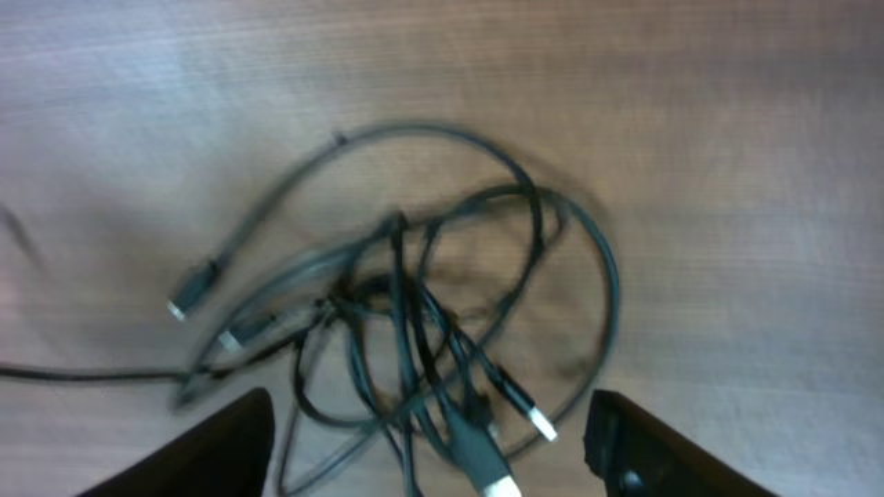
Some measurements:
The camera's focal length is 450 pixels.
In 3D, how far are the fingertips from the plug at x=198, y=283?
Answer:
It's 7.0 in.
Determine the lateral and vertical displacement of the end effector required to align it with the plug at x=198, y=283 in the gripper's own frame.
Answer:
Move the gripper 4.8 in left and 1.5 in down.
